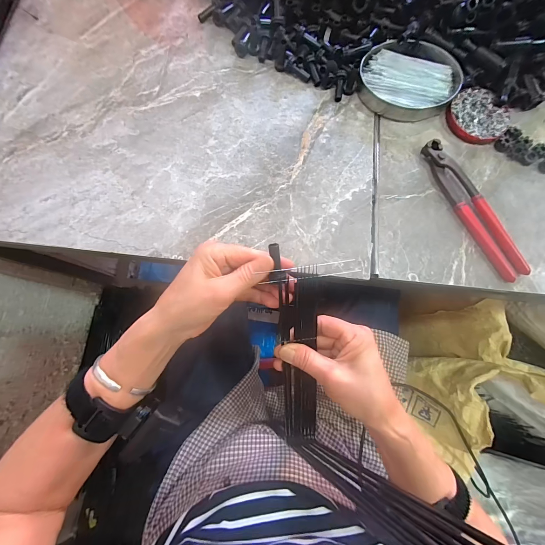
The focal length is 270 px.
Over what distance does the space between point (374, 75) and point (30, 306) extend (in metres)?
0.84

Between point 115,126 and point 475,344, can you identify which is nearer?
point 115,126

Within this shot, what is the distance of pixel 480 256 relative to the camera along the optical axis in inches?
13.30

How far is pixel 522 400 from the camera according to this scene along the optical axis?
489 mm

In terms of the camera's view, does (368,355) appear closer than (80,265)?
Yes

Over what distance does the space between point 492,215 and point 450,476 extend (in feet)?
0.96

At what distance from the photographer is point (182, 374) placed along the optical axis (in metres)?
0.46

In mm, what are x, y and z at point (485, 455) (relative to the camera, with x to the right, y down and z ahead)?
(465, 400, 590)

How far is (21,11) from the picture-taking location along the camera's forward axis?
1.289 feet

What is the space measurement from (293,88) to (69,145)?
1.032 feet

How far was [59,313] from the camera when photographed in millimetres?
724

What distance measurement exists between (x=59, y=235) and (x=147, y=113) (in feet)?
0.65

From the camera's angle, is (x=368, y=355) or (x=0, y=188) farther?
(x=0, y=188)

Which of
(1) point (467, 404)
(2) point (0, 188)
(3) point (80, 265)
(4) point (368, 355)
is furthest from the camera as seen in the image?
(3) point (80, 265)

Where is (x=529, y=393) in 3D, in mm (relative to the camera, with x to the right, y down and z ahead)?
(424, 199, 445)

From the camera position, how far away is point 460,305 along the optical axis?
1.612 feet

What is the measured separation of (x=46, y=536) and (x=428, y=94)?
2.078ft

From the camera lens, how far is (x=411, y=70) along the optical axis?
1.239 feet

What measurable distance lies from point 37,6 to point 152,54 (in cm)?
18.6

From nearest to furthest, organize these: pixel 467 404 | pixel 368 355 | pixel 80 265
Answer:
pixel 368 355 < pixel 467 404 < pixel 80 265

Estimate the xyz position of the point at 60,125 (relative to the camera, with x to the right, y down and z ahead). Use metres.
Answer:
(-0.283, -0.197, 0.362)

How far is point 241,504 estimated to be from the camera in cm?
30.1

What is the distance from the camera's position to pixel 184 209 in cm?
34.3
